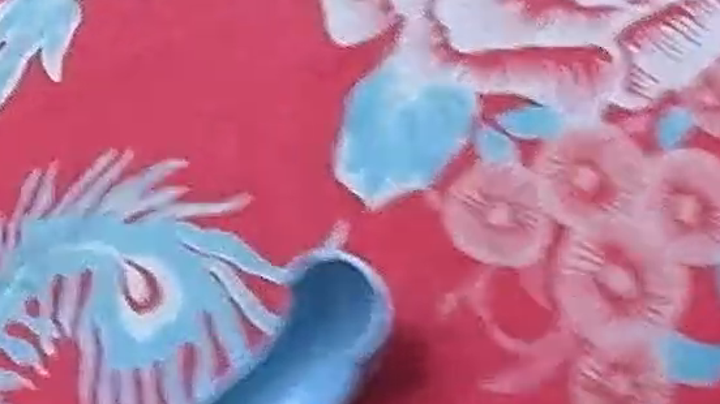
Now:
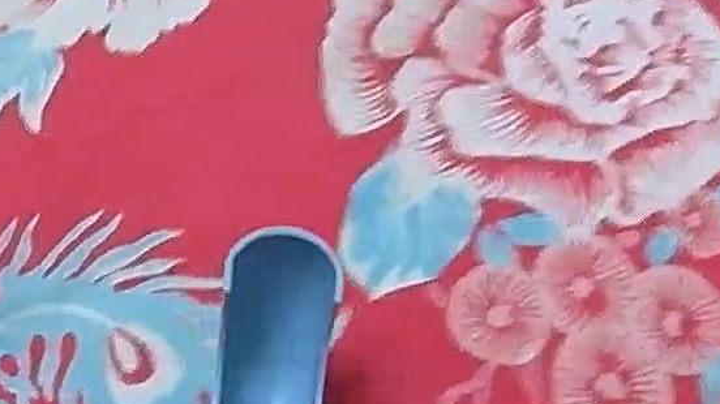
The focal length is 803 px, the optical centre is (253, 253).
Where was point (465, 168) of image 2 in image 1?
[463, 66]
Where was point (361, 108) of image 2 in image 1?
[359, 17]
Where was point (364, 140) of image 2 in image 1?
[362, 48]
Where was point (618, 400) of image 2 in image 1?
[627, 297]
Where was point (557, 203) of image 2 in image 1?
[560, 93]
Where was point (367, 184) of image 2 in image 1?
[363, 92]
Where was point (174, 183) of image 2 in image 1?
[180, 113]
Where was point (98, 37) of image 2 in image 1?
out of view
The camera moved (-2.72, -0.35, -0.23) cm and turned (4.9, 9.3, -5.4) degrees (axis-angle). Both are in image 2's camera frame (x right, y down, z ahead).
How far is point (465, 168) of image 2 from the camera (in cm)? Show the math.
Match in image 1: (463, 66)
Lens distortion: too large to triangulate
Depth ≈ 17.6 cm
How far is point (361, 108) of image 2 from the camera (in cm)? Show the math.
Match in image 1: (359, 17)
Lens distortion: too large to triangulate
Depth ≈ 19.3 cm
